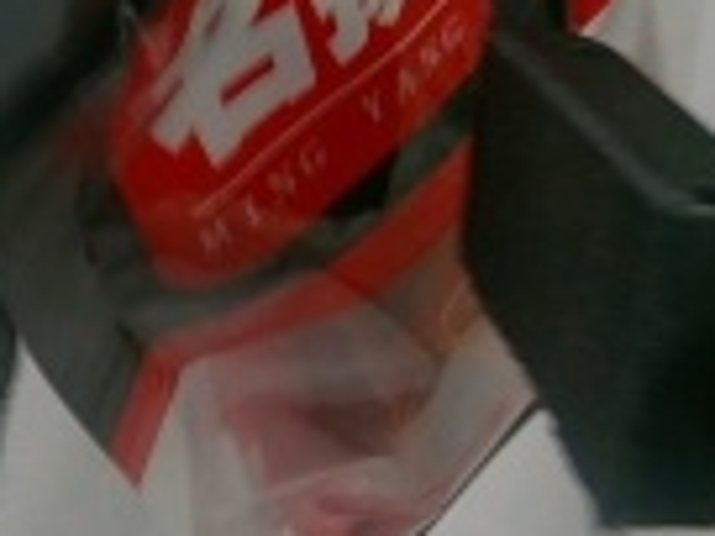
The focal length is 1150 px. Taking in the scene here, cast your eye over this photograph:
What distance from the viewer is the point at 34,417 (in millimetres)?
240

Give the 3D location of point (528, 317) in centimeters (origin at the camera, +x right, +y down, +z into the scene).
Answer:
(1.4, 0.4, 9.8)

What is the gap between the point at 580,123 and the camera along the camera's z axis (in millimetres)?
89

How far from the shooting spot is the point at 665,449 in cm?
8.8

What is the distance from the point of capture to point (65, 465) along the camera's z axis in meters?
0.235

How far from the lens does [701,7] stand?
0.351m

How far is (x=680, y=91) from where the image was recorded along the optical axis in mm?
327

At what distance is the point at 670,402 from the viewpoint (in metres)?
0.086

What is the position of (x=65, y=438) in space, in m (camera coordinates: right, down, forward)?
(-0.062, 0.036, 0.239)

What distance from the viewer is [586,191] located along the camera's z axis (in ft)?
0.289
